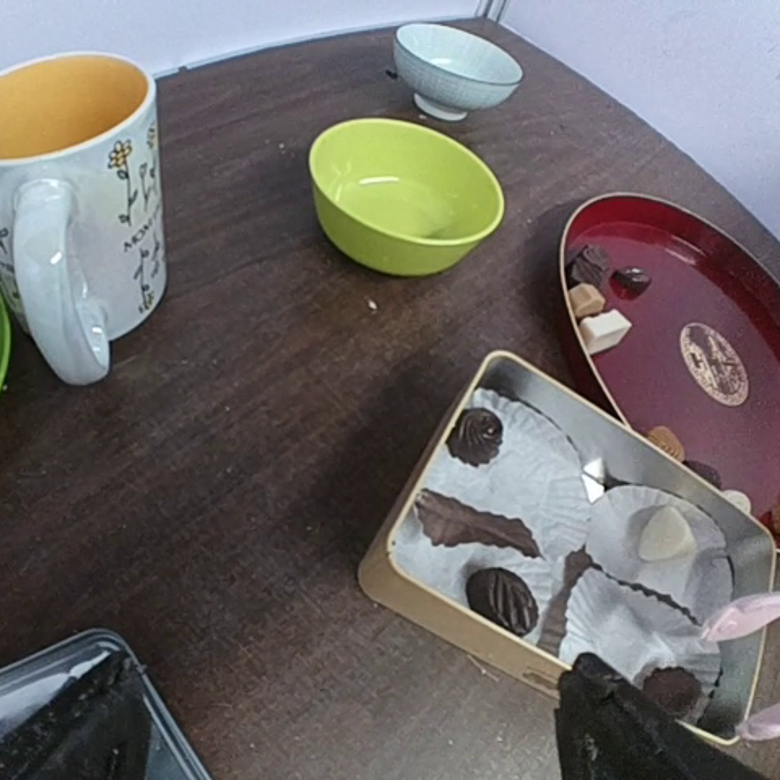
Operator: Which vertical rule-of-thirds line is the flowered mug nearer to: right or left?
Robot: left
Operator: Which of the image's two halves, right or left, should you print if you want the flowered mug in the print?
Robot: left
